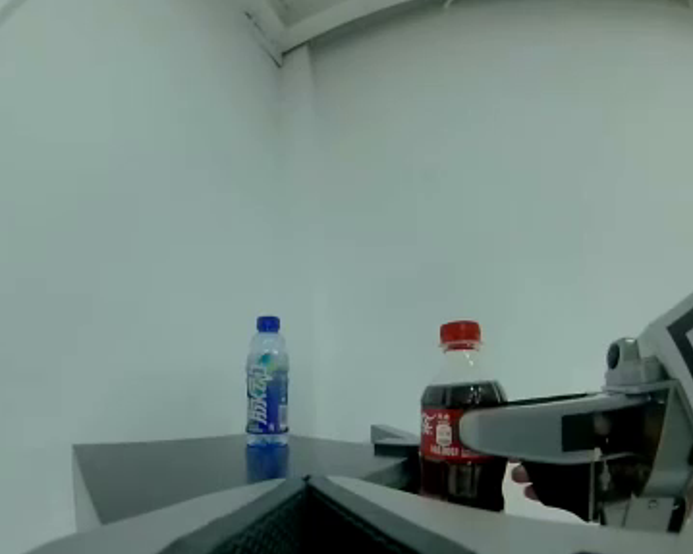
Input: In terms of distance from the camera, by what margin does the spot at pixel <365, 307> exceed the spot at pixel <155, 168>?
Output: About 276 millimeters.
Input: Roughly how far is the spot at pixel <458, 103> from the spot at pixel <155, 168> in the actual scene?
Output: About 970 millimeters.
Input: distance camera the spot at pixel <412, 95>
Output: About 1028 millimeters.
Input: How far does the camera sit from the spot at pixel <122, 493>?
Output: About 146 millimeters.
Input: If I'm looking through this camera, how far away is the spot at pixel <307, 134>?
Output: About 1074 millimeters.
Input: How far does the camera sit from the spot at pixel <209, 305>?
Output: About 608 millimeters.
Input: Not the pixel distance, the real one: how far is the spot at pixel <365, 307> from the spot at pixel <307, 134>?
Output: About 707 millimeters.
